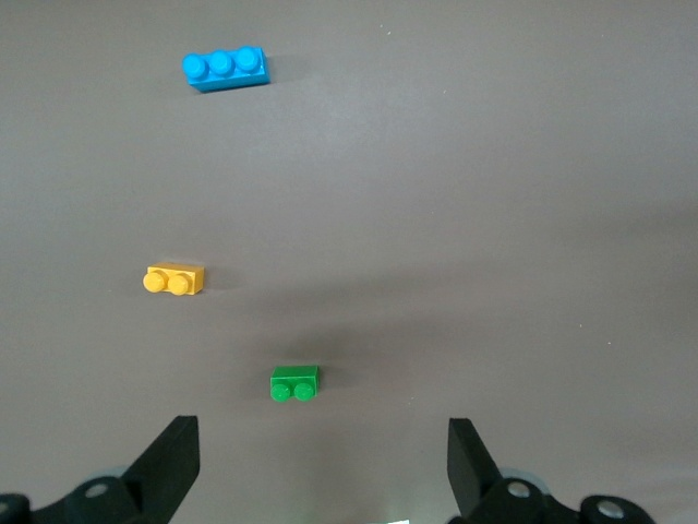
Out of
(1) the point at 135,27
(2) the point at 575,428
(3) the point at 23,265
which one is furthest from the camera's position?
(2) the point at 575,428

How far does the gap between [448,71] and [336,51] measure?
147 mm

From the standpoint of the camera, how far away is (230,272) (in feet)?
1.94

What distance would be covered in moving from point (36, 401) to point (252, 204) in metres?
0.44

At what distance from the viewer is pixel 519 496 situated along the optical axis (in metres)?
0.10

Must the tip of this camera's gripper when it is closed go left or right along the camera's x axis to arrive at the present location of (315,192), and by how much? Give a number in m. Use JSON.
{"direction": "left", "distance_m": 0.039}

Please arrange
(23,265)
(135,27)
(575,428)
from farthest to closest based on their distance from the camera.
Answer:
(575,428)
(23,265)
(135,27)

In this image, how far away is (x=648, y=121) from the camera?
0.56 m

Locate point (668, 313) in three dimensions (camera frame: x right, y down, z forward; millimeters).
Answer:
(458, 68, 607)

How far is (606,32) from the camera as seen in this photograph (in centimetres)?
53.5

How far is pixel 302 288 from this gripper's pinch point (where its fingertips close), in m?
0.44

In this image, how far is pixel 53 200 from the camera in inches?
22.44

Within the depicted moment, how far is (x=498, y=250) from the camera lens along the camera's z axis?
0.59 m

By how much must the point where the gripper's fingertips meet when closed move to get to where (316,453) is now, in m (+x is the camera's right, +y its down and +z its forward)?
(-0.044, 0.224, 0.481)

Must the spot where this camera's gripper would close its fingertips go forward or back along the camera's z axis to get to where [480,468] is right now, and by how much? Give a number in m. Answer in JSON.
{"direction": "back", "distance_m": 0.049}

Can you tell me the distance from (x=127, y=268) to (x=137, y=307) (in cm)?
5.8

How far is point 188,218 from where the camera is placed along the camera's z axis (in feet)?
1.90

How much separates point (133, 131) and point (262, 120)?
171 millimetres

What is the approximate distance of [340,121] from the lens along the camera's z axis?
0.56m

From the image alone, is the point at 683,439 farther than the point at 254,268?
Yes

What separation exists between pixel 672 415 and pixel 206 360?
0.71 m

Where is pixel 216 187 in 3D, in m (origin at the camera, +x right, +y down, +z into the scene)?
(-0.184, -0.107, 0.570)

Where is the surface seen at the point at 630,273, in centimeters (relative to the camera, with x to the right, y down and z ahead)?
(39.6, 0.9, 59.6)

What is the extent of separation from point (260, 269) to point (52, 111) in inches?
13.27

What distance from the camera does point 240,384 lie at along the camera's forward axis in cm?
62.4

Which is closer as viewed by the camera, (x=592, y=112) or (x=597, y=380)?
(x=592, y=112)
